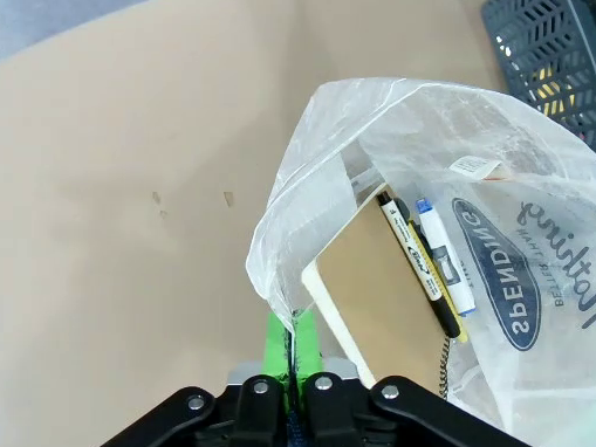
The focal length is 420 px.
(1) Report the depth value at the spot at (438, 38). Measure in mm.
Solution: approx. 371 millimetres
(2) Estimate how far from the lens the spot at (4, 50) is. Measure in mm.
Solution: approx. 1090 millimetres
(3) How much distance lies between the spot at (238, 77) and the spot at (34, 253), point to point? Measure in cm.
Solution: approx. 22.9 centimetres
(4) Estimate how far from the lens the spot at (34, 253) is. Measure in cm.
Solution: approx. 31.2 centimetres
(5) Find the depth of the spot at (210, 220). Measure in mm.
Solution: approx. 338 millimetres
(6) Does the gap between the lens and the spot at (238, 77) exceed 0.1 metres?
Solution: yes
